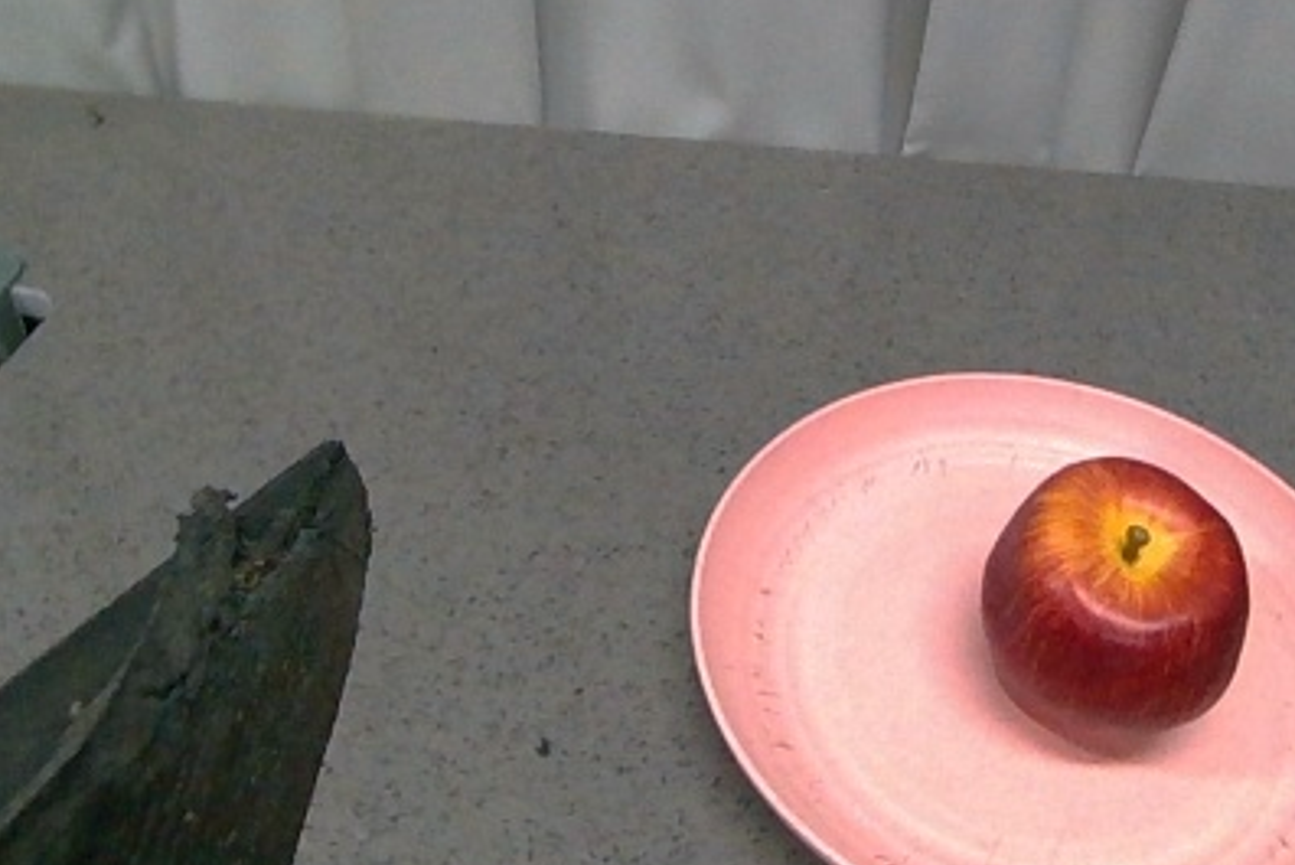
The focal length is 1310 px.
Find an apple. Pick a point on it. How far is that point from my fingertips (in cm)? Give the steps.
Where the fingertips would meet: at (905, 484), depth ≈ 10.2 cm
Apple: at (1113, 589), depth ≈ 36.9 cm
Forward = object depth - fingertip depth = 36.9 - 10.2 = 26.7 cm
Right of the fingertips ≈ 8.6 cm
Down from the fingertips ≈ 7.8 cm
Straight-line distance = sqrt(forward^2 + right^2 + down^2) = sqrt(26.7^2 + 8.6^2 + 7.8^2) = 29.1 cm
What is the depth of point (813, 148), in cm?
72.9
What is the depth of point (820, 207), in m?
0.674
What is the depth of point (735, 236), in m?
0.647
